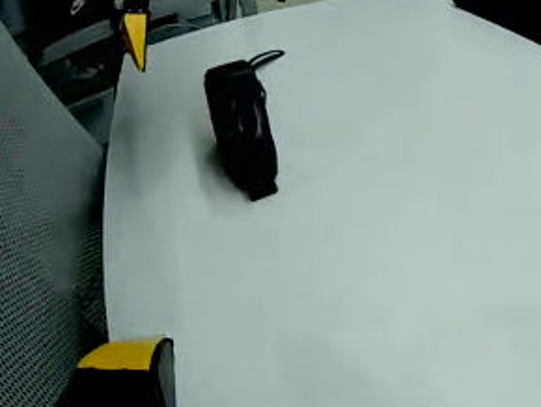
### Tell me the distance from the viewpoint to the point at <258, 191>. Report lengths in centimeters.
31.8 cm

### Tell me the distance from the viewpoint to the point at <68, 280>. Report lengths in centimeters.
28.2 cm

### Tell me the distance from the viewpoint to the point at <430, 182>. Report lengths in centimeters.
30.1 cm

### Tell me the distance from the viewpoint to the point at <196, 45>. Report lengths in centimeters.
57.6 cm

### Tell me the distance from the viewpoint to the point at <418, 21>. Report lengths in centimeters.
53.8 cm

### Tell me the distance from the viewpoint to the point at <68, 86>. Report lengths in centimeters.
140.7 cm

